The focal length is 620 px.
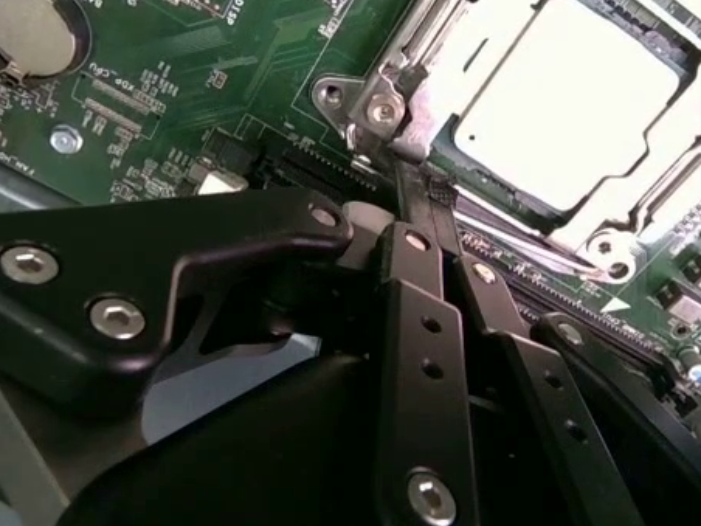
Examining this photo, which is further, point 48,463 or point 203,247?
point 203,247

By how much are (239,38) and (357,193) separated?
4.8 cm

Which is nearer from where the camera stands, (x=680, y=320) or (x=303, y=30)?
(x=303, y=30)

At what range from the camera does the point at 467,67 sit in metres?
0.14

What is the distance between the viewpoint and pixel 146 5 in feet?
0.46

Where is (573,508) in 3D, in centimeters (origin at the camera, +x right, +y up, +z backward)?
(2.6, -2.8, -7.1)

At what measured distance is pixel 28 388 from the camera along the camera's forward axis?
0.07 m

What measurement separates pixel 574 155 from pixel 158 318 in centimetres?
11.1

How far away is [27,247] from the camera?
2.97 inches

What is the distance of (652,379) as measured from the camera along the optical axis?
187 millimetres

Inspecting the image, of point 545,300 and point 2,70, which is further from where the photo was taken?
point 545,300

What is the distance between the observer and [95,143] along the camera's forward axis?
0.16m

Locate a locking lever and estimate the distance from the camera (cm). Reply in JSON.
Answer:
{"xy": [351, 138], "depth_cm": 15.0}

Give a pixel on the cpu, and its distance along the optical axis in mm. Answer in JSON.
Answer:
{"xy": [563, 100], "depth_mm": 140}

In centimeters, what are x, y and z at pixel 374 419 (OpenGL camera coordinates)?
(0.3, -1.8, -7.3)

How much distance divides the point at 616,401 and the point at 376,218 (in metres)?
0.06

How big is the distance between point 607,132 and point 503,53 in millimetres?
33

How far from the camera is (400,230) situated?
0.393ft

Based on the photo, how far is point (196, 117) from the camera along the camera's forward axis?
154 millimetres

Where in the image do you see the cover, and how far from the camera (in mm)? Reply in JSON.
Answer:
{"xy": [602, 200], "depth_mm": 154}
